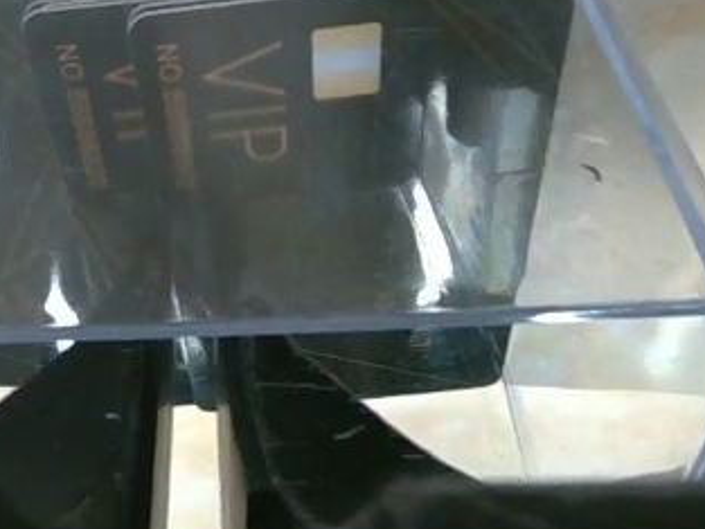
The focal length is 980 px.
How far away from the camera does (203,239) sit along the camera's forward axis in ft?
0.451

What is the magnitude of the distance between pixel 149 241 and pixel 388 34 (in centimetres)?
4.5

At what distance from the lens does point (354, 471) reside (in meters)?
0.077

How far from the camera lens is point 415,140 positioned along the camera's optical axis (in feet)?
0.437

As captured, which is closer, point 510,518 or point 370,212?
point 510,518

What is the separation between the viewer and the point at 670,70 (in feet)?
0.467

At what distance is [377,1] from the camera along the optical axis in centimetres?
12.4

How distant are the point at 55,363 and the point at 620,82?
78 mm

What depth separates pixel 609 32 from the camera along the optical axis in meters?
0.129

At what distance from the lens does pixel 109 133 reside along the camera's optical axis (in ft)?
0.434

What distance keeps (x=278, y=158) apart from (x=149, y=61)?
0.022m

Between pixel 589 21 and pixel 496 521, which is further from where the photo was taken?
pixel 589 21

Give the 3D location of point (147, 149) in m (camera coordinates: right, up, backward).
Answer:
(-0.029, 0.016, -0.133)

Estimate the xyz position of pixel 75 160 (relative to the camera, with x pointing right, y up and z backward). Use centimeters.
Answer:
(-4.0, 1.5, -13.6)

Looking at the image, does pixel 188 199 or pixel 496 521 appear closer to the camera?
pixel 496 521

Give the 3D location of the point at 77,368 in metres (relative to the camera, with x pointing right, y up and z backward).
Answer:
(-0.028, -0.011, -0.098)

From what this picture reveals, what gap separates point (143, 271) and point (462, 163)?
0.047 m

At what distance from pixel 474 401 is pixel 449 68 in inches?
3.50

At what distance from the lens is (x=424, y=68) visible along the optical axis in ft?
0.422

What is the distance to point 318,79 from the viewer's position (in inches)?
5.07
